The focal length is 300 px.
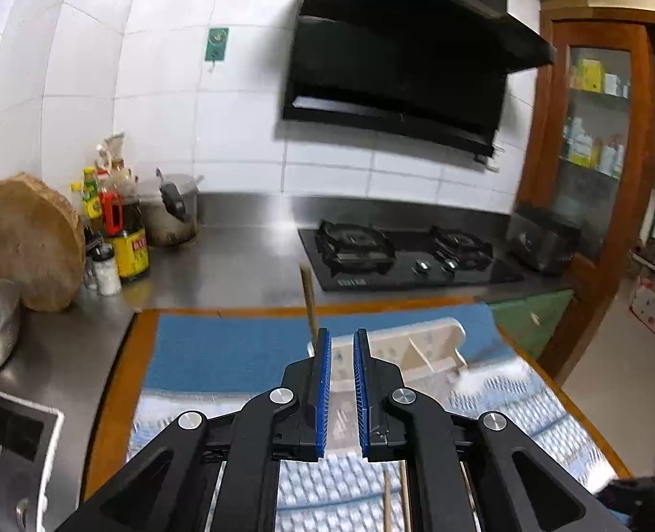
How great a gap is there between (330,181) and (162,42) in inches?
32.59

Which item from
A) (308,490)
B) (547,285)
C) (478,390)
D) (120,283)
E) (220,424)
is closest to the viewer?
(220,424)

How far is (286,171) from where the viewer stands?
1009 millimetres

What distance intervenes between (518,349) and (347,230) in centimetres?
61.6

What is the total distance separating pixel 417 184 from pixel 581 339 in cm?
105.4

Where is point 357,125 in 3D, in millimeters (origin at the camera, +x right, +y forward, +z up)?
(97, 930, 480)

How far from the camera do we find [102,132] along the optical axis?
2.264 feet

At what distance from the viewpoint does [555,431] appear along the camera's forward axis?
1.044 ft

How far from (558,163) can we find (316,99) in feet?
3.86

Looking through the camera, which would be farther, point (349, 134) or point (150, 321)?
point (349, 134)

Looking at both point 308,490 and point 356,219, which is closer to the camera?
point 308,490

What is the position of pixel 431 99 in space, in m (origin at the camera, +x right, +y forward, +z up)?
(0.371, 0.911, 0.606)

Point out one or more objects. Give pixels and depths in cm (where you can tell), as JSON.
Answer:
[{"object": "round wooden board", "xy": [26, 249]}, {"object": "pot", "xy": [170, 211], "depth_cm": 69.7}, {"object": "gas hob", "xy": [401, 254], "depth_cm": 95.8}]

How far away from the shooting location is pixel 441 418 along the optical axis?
0.07 meters

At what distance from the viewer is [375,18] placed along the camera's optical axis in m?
0.69

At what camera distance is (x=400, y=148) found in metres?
1.06

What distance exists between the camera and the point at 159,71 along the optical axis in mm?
724

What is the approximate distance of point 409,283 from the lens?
0.79 m
